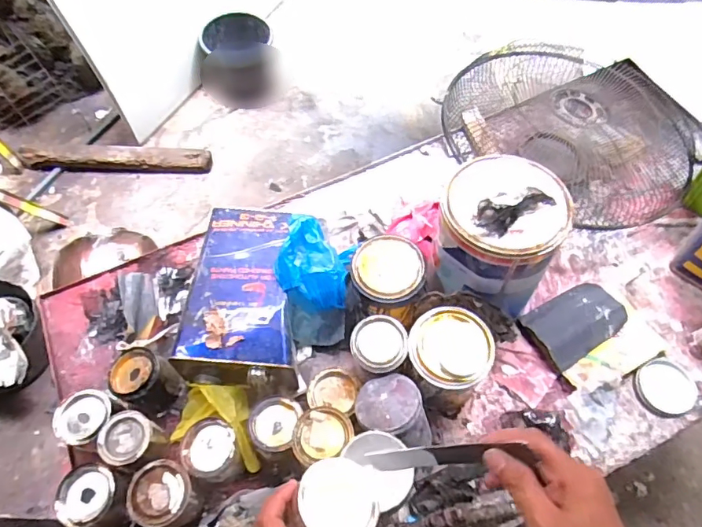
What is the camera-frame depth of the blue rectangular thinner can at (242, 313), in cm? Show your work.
Edge pixels: (254, 209), (254, 393)
Physical span across the line of sight ≈ 26.8 cm
Span in pixels = 393 - 209 = 184 px
Focal length ≈ 500 px
Depth = focal length * physical span / span in pixels = 500 * 26.8 / 184 = 72.8 cm
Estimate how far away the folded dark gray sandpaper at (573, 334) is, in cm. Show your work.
Edge pixels: (534, 347), (609, 293)
Physical span across the line of sight ≈ 13.8 cm
Span in pixels = sqrt((609 - 534)^2 + (347 - 293)^2) = 92 px
Depth = focal length * physical span / span in pixels = 500 * 13.8 / 92 = 75.0 cm
